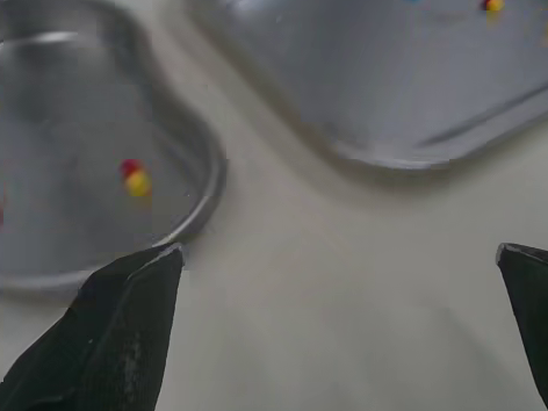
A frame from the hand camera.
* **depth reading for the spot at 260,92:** 23 cm
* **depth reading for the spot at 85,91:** 23 cm
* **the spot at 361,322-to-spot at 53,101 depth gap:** 6 cm
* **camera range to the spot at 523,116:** 20 cm
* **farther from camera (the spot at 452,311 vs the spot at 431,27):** The spot at 431,27
